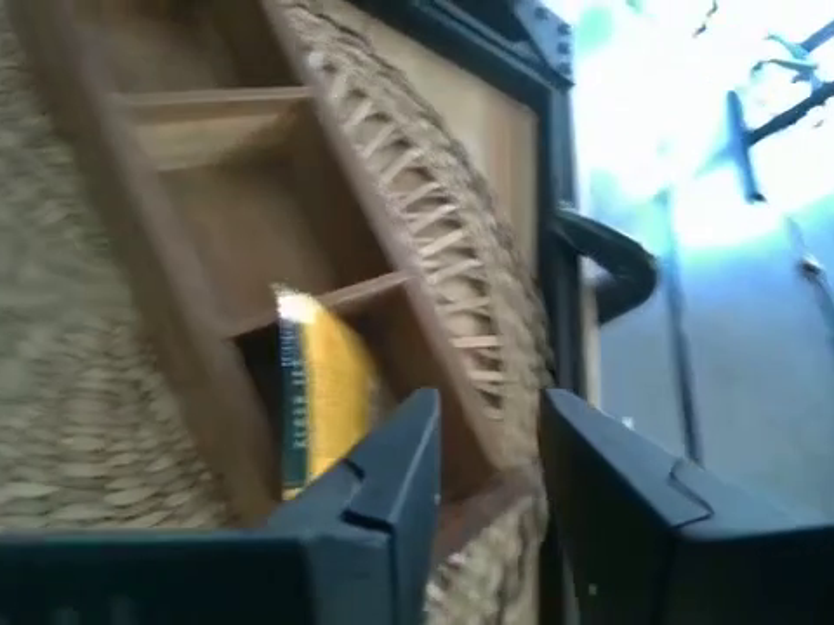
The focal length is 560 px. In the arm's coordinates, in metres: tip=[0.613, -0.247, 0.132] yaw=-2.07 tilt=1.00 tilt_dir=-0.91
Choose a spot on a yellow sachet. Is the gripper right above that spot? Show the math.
Yellow sachet: at (313, 408)
Where the gripper would land: (295, 510)
Gap right in the image ≈ -0.018 m (as if seen from straight overhead; perspective puts the point's pixel right of the landing spot)
Gap up in the image ≈ 0.015 m
Image right, in the arm's axes = (cos(yaw), sin(yaw)) = (cos(-2.07), sin(-2.07)) = (-0.479, -0.878)
Image up, in the arm's axes = (-sin(yaw), cos(yaw)) = (0.878, -0.479)
Move = gap right · image right + gap up · image up = -0.018 · (-0.479, -0.878) + 0.015 · (0.878, -0.479) = (0.022, 0.009) m
New position = tip + move = (0.613, -0.247) + (0.022, 0.009) = (0.635, -0.238) m
Length of the move = √(0.022² + 0.009²) = 0.024 m
Lined up (within 0.02 m)? 0.024 ≥ 0.02, so no
